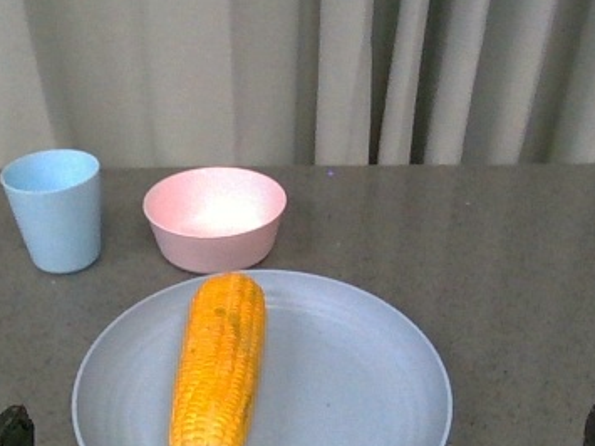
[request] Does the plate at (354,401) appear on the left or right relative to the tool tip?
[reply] right
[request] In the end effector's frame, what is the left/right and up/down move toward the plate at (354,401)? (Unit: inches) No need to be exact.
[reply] 2 inches right; 8 inches down
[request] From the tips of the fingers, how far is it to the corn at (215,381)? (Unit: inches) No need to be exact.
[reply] 11 inches
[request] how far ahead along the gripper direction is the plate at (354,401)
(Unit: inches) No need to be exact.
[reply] 10 inches
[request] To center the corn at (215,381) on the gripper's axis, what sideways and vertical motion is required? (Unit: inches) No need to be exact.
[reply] 1 inch left; 7 inches down
